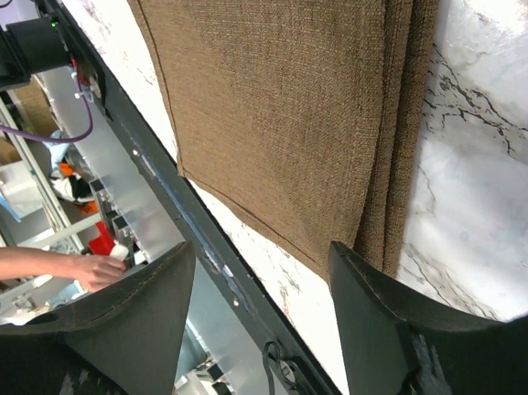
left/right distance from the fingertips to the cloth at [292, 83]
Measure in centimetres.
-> Right by 1.4 centimetres
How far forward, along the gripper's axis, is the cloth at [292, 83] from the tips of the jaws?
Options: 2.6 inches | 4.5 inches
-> 2.6 inches
